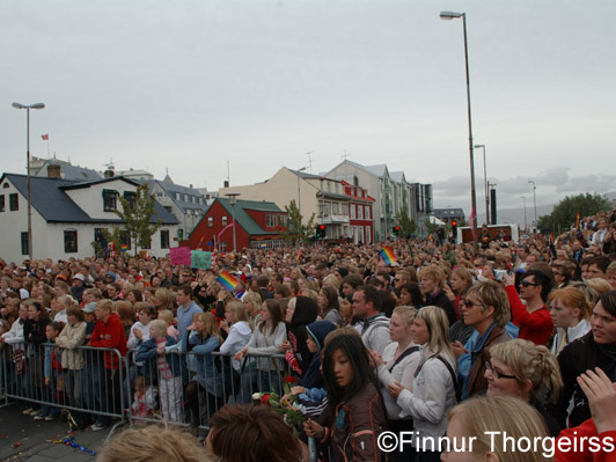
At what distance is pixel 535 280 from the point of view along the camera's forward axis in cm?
456

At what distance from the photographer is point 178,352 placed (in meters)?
6.16

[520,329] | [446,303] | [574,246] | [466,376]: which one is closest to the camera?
[466,376]

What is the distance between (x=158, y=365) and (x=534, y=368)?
16.4 feet

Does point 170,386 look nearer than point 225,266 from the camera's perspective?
Yes

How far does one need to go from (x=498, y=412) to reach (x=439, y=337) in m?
2.01

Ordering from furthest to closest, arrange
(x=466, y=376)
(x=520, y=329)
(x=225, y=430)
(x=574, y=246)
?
(x=574, y=246) → (x=520, y=329) → (x=466, y=376) → (x=225, y=430)

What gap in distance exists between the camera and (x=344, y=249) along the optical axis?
1096 inches

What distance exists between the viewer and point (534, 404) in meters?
2.90

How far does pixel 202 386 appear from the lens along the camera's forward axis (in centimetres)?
606

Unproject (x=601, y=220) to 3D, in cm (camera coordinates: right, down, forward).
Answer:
(787, -28, 1268)

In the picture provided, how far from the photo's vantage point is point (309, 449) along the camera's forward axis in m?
3.87

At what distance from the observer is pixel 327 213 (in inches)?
2519

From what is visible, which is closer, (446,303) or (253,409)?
(253,409)

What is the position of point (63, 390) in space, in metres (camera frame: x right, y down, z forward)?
(-3.74, 2.44, 7.24)

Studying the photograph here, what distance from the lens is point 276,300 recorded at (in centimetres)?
579

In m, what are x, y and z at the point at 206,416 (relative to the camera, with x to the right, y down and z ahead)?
(-1.30, 2.37, 6.07)

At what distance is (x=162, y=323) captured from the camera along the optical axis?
6.56 metres

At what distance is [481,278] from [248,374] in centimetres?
401

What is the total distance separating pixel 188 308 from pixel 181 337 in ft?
1.44

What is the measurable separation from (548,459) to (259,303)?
5.80 metres

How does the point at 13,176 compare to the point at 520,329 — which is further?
the point at 13,176

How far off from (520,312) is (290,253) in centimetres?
2377
